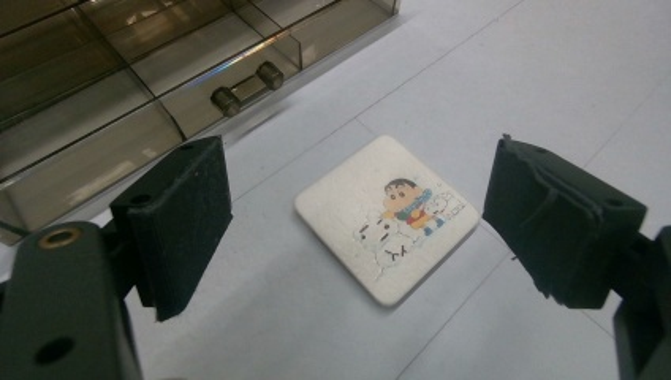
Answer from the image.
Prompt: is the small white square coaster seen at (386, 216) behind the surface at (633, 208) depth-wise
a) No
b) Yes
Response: b)

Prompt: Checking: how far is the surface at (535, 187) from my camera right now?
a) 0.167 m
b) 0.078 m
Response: b)

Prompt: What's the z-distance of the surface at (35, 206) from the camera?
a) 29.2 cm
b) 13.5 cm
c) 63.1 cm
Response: b)

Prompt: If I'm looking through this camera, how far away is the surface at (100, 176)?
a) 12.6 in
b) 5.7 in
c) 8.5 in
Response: b)

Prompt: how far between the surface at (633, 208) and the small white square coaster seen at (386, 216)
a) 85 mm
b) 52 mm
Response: a)

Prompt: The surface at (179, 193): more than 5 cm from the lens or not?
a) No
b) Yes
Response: b)

